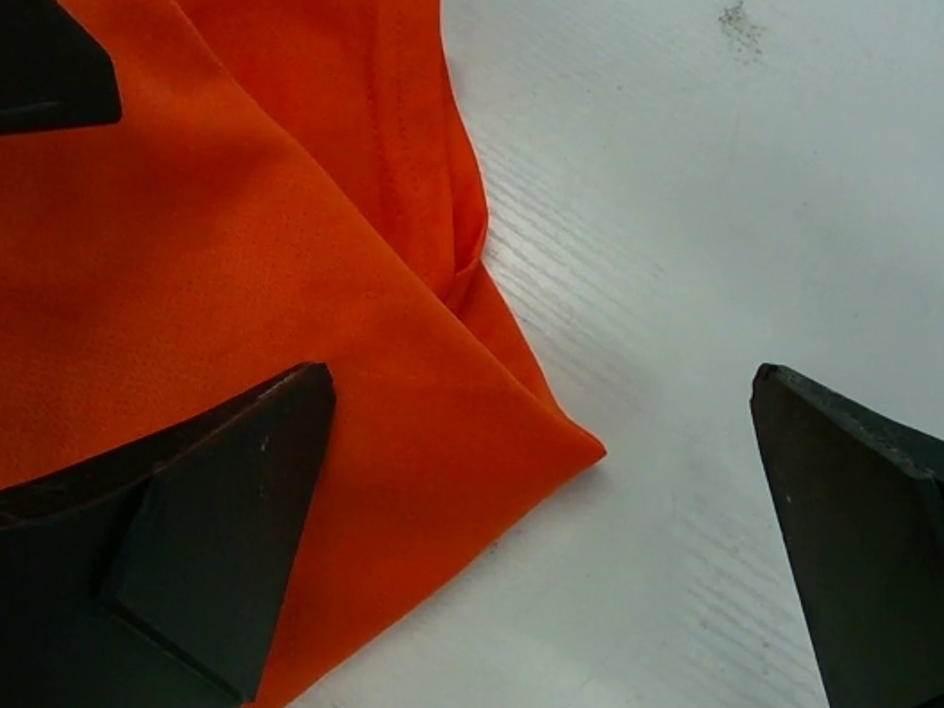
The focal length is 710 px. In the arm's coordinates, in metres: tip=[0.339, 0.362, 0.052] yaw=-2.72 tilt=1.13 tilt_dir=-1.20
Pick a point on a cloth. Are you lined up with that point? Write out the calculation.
Cloth: pixel (279, 211)
Where the gripper would land if lowered straight down: (531, 389)
Gap right in the image ~ -0.055 m
Gap up in the image ~ 0.034 m
Image right, in the arm's axes = (cos(yaw), sin(yaw)) = (cos(-2.72), sin(-2.72)) = (-0.912, -0.409)
Image up, in the arm's axes = (-sin(yaw), cos(yaw)) = (0.409, -0.912)
Move = gap right * image right + gap up * image up = -0.055 * (-0.912, -0.409) + 0.034 * (0.409, -0.912) = (0.064, -0.009) m
Goal = tip + move = (0.339, 0.362) + (0.064, -0.009) = (0.403, 0.353) m
Distance to move = sqrt(0.064**2 + (-0.009)**2) = 0.065 m
Lined up (within 0.02 m)? 0.065 >= 0.02, so no
